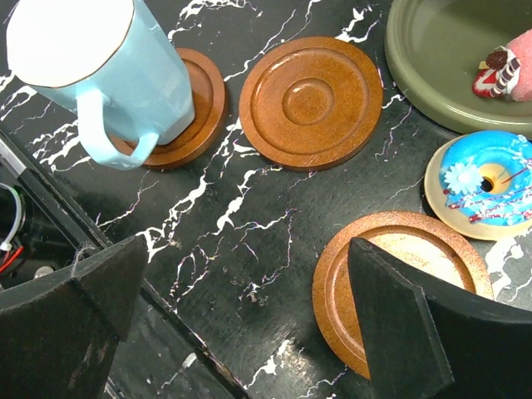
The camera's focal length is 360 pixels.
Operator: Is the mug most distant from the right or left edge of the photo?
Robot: right
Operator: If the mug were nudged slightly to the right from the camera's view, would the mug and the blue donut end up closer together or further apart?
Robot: closer together
